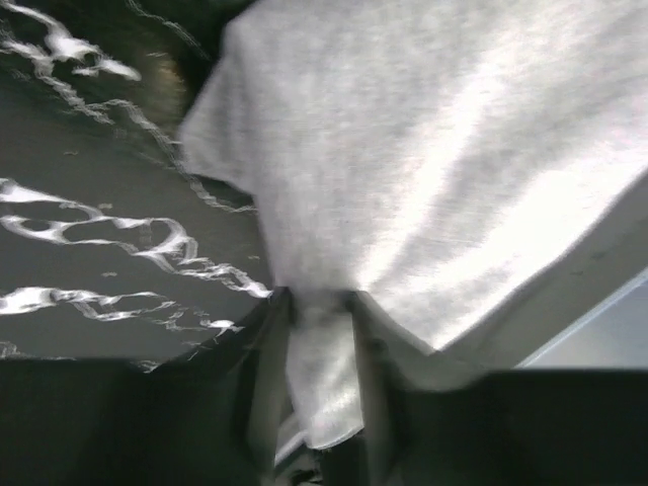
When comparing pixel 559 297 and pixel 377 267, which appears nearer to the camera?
pixel 377 267

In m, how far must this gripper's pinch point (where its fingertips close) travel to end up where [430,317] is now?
0.05

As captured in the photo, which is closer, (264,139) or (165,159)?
(264,139)

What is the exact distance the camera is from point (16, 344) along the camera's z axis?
0.21 m

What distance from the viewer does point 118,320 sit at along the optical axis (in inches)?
8.40

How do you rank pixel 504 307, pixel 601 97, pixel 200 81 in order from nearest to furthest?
pixel 601 97
pixel 200 81
pixel 504 307

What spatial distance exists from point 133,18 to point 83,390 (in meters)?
0.14

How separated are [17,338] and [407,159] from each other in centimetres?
21.9

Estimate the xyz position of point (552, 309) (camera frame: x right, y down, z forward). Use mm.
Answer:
(167, 46, 288)

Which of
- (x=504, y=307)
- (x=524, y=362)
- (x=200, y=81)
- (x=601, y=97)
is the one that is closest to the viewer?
(x=601, y=97)

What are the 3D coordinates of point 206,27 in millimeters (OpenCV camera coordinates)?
(-43, -78, 139)

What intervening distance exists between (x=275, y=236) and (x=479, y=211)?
73mm

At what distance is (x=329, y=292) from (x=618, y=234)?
8.62 inches

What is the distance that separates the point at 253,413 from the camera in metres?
0.07

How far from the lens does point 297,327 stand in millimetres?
148

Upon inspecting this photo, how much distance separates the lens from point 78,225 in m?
0.17

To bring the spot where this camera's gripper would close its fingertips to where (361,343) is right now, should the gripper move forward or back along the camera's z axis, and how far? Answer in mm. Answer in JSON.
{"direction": "back", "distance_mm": 43}

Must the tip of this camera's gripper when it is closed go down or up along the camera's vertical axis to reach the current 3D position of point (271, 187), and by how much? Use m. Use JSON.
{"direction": "up", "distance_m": 0.039}

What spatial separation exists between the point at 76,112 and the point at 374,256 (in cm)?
12.4

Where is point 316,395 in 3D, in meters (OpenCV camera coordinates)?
(-0.004, 0.059, 0.156)

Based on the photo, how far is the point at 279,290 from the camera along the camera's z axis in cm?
13.8

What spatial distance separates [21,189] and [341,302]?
0.454 feet

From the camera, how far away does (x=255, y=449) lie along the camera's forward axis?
73 mm

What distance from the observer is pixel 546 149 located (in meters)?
0.13

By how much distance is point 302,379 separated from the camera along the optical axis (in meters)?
0.15

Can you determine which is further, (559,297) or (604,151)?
(559,297)

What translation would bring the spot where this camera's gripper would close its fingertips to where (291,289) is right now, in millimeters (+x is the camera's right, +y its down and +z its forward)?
(-10, -4, -8)
